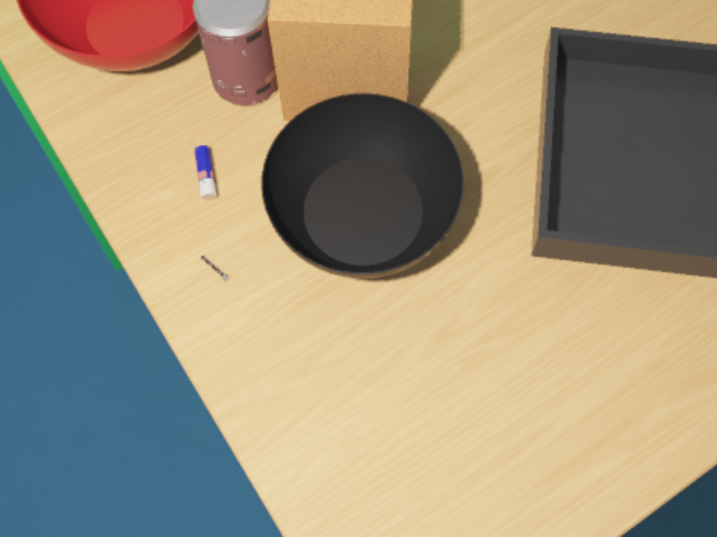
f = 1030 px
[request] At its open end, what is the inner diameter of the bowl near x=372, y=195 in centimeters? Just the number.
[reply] 16.7
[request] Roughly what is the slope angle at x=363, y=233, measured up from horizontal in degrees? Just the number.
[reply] 0
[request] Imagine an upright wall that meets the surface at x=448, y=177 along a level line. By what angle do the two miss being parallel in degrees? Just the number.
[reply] 25
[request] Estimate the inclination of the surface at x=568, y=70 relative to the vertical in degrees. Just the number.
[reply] 90
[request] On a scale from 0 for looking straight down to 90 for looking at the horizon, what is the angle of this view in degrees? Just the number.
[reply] 22
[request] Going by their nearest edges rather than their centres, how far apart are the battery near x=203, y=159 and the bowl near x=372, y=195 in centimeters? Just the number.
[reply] 6.0
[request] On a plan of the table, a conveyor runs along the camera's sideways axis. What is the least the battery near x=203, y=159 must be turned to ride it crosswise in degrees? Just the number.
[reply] 9
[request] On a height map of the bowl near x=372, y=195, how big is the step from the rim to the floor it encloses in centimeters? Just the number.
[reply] 6.0
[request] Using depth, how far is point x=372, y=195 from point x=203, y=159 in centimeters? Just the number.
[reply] 15.6
